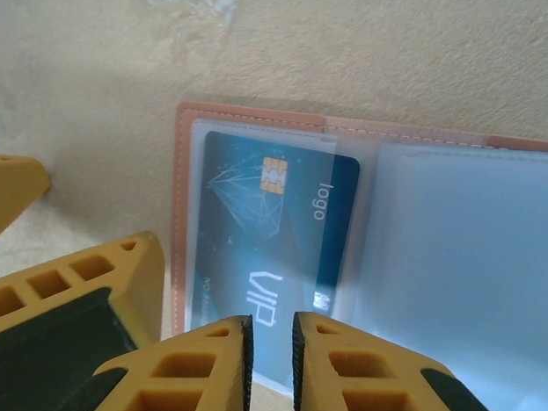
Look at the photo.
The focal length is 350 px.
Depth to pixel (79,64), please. 6.0 inches
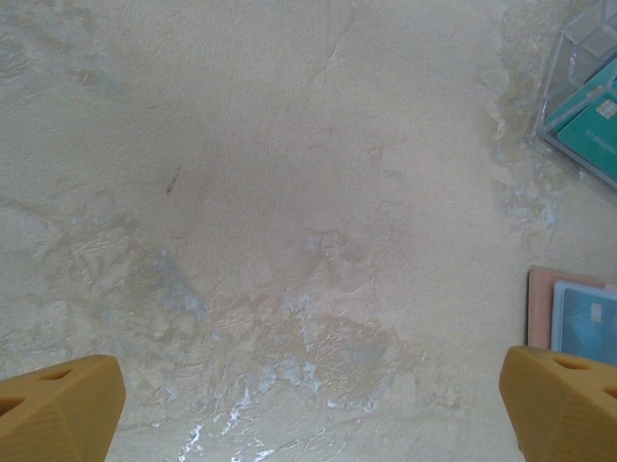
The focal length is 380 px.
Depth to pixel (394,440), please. 7.5 inches
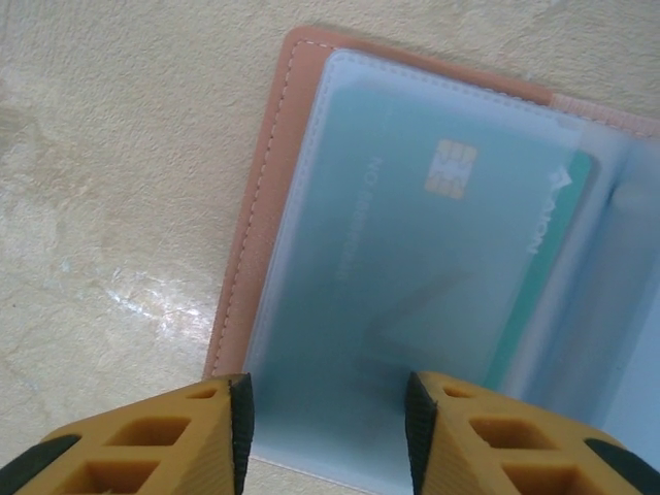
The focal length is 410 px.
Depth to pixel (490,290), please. 3.4 inches
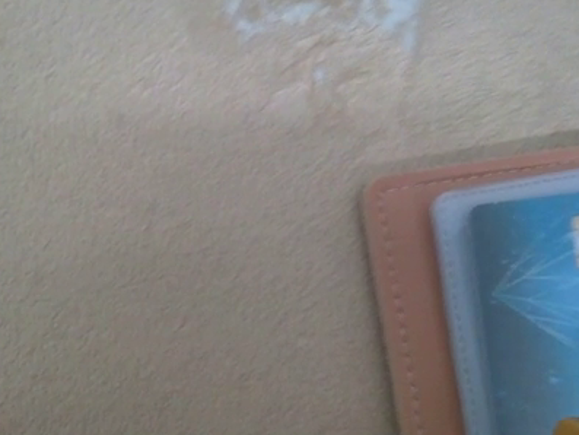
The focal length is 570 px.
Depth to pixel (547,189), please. 4.8 inches
